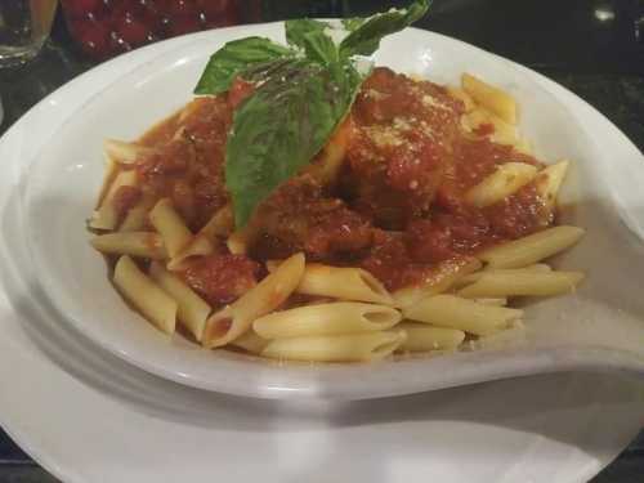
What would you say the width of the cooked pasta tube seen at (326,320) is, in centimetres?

approx. 1 centimetre

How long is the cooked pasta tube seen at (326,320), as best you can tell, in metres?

approx. 0.05 metres

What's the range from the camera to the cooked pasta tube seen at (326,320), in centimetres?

approx. 44 centimetres

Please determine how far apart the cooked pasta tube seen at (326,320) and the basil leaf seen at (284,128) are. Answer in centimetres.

approx. 7 centimetres

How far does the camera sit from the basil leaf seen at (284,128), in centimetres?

approx. 43 centimetres

